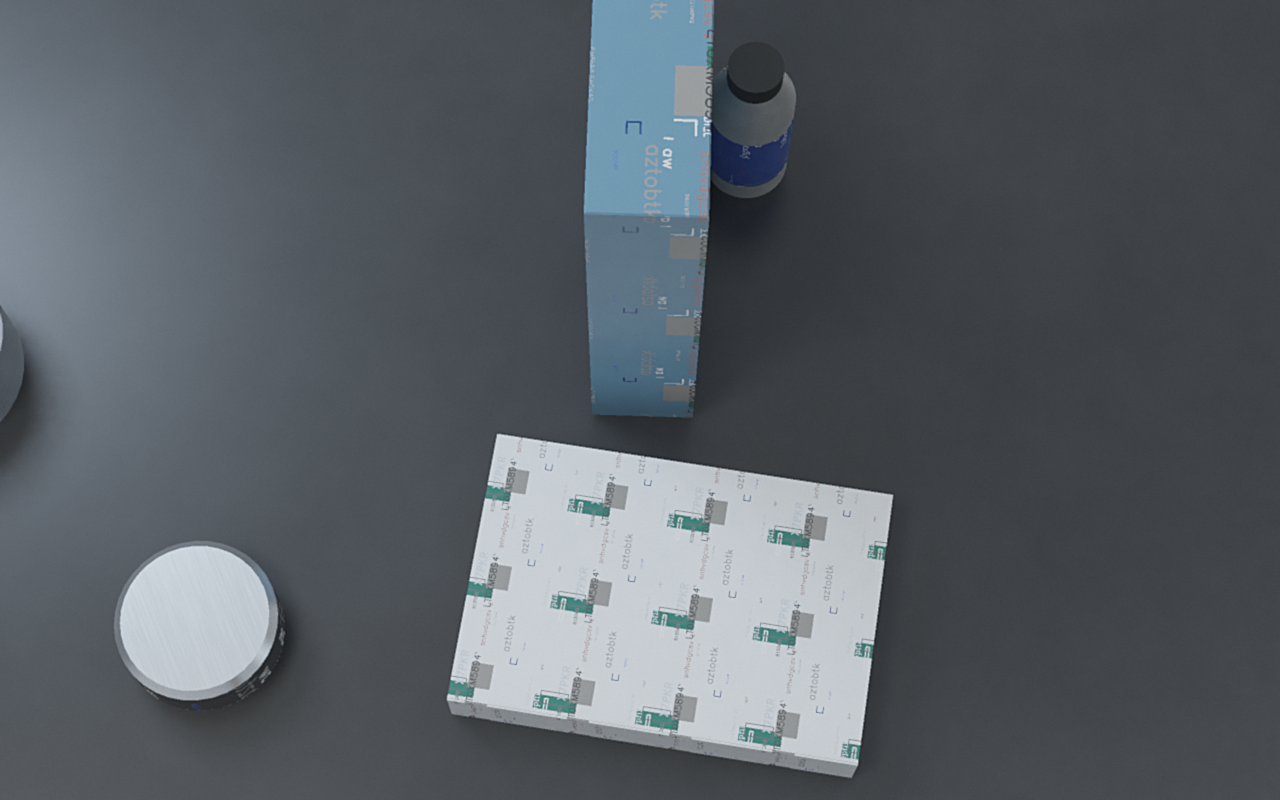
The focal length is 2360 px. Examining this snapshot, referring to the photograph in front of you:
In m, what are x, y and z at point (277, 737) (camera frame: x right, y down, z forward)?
(-0.190, 0.177, 1.240)

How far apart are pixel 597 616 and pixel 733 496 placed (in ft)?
0.317

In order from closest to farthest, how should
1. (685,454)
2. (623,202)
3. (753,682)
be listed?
(623,202), (753,682), (685,454)

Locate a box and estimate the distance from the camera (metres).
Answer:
(647, 202), 1.043 metres

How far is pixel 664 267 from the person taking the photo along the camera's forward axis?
1097mm

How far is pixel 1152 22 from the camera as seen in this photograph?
138.2 centimetres

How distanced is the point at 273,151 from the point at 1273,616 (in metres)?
0.612

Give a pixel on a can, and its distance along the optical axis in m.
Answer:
(199,625), 1.223 m

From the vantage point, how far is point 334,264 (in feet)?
4.358

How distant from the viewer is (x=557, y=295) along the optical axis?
132.3 cm

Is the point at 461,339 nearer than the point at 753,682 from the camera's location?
No

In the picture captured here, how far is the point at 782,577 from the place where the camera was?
1233 mm

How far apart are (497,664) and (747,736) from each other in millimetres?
134

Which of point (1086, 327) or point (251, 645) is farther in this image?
point (1086, 327)

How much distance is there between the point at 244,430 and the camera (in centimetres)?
129.6

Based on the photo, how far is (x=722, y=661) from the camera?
1.218 metres

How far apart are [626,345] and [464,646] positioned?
0.583ft

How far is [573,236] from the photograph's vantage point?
1.335 metres

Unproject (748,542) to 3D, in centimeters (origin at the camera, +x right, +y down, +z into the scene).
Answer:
(5.7, 7.5, 123.9)
